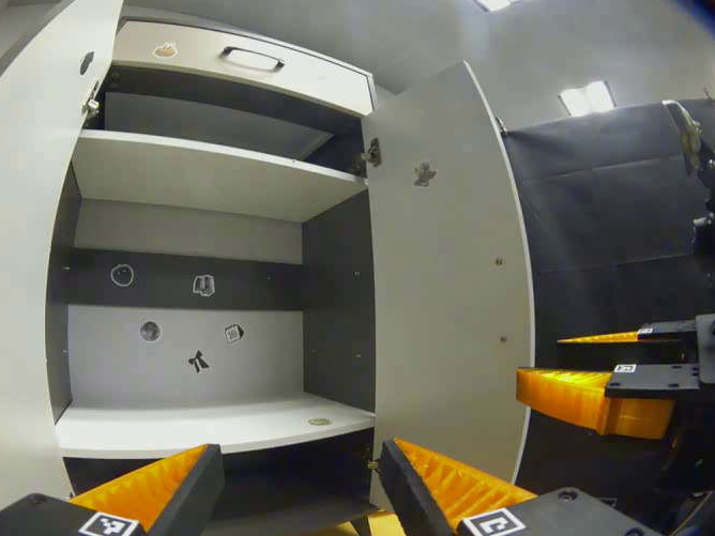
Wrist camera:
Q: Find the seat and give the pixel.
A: I don't see any seat in this image.
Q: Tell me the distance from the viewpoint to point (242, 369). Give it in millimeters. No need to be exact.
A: 644 mm.
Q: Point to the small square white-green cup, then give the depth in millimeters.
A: I don't see the small square white-green cup anywhere in the frame.
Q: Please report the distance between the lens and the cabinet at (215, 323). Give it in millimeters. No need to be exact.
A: 630 mm.
